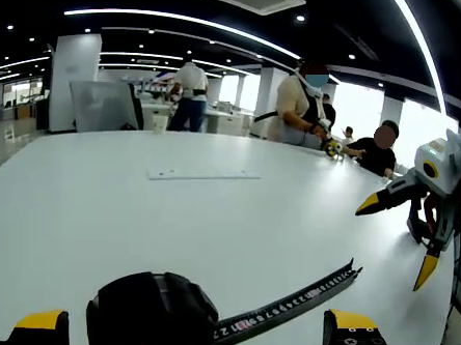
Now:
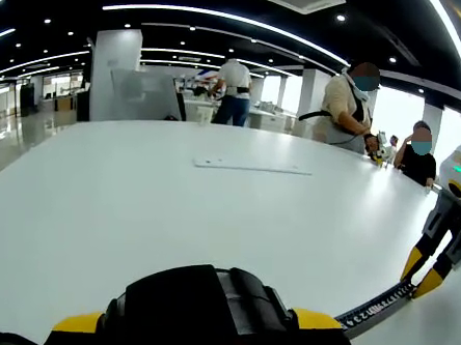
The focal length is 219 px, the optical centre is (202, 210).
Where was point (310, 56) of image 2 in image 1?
[269, 55]
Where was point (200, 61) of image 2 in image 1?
[159, 63]
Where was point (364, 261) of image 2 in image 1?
[308, 256]
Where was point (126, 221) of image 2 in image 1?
[93, 236]
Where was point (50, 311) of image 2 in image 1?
hidden
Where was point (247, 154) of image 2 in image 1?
[201, 162]
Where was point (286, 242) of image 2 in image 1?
[233, 245]
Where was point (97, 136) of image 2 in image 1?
[58, 150]
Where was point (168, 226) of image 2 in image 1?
[130, 238]
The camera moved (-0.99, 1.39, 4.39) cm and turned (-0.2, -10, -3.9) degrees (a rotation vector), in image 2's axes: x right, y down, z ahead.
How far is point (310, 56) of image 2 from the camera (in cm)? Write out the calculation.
In image 1: (269, 55)
Lens distortion: too large to triangulate
Estimated depth ~ 394.0 cm
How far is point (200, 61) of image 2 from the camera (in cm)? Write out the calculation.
In image 1: (159, 63)
Lens distortion: too large to triangulate
Estimated depth ~ 572.4 cm
